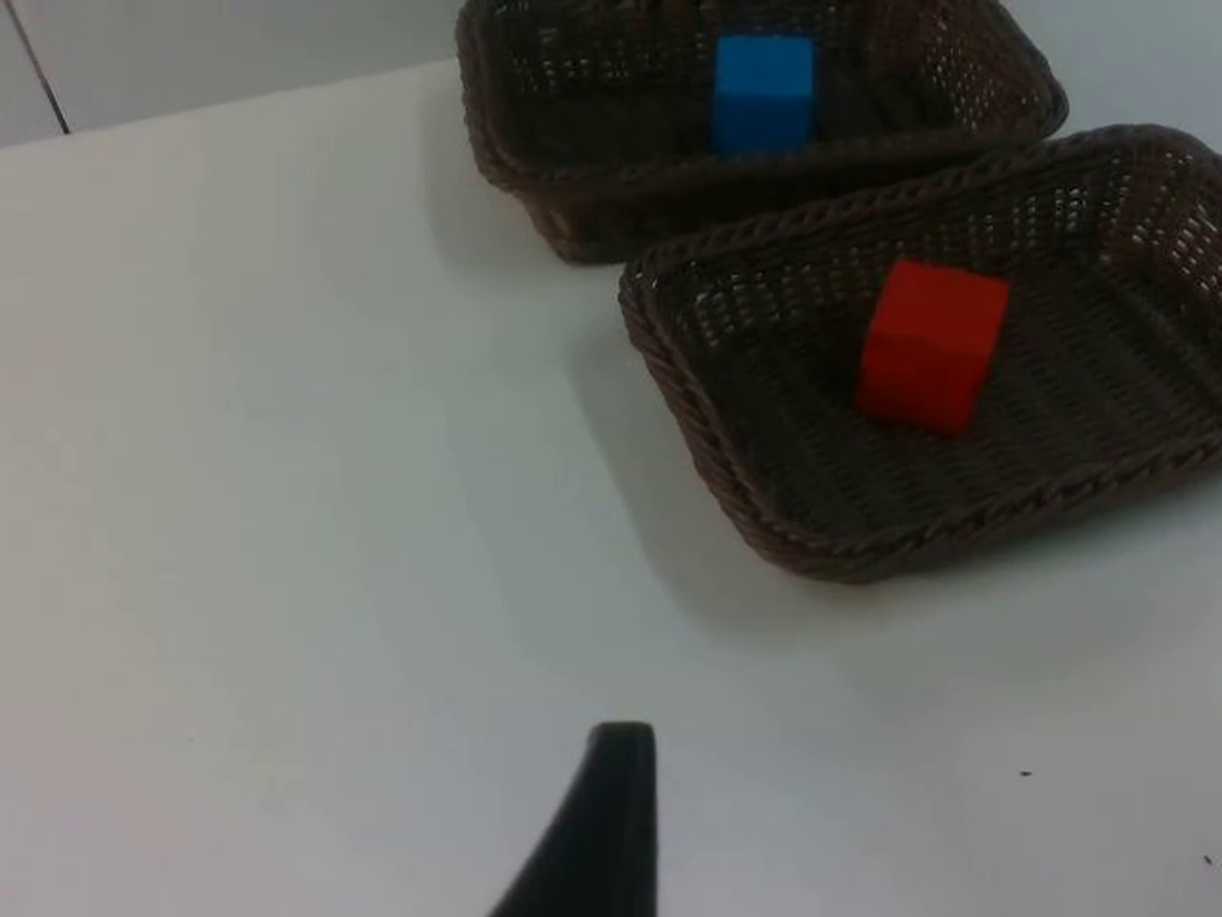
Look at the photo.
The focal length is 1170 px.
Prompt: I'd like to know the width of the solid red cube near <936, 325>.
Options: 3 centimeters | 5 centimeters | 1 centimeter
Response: 5 centimeters

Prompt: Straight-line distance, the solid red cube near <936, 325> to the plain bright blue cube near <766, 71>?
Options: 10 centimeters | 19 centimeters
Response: 19 centimeters

